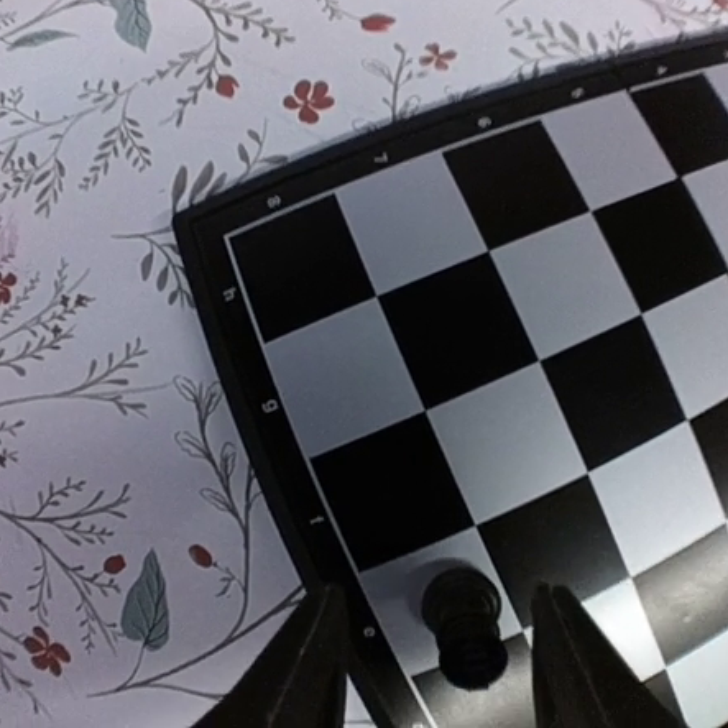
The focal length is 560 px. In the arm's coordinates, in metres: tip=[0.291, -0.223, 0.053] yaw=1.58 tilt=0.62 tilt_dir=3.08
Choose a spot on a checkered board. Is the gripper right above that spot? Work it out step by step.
Checkered board: pixel (571, 329)
Where the gripper would land: (432, 562)
Offset right in the picture ~ 0.037 m
Offset up in the picture ~ 0.059 m
Picture right, in the arm's axes = (cos(yaw), sin(yaw)) = (cos(1.58), sin(1.58)) = (-0.009, 1.000)
Picture up, in the arm's axes = (-sin(yaw), cos(yaw)) = (-1.000, -0.009)
Move = offset right * picture right + offset up * picture up = 0.037 * (-0.009, 1.000) + 0.059 * (-1.000, -0.009) = (-0.059, 0.036) m
Target = tip + move = (0.291, -0.223) + (-0.059, 0.036) = (0.232, -0.187) m
Distance to move = sqrt((-0.059)**2 + 0.036**2) = 0.069 m
Lined up (within 0.02 m)? 0.069 >= 0.02, so no
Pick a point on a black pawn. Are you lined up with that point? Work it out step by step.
Black pawn: pixel (462, 600)
Where the gripper would land: (432, 562)
Offset right in the picture ~ 0.007 m
Offset up in the picture ~ -0.006 m
Picture right, in the arm's axes = (cos(yaw), sin(yaw)) = (cos(1.58), sin(1.58)) = (-0.009, 1.000)
Picture up, in the arm's axes = (-sin(yaw), cos(yaw)) = (-1.000, -0.009)
Move = offset right * picture right + offset up * picture up = 0.007 * (-0.009, 1.000) + (-0.006) * (-1.000, -0.009) = (0.006, 0.007) m
Target = tip + move = (0.291, -0.223) + (0.006, 0.007) = (0.297, -0.216) m
Distance to move = sqrt(0.006**2 + 0.007**2) = 0.009 m
Lined up (within 0.02 m)? 0.009 < 0.02, so yes
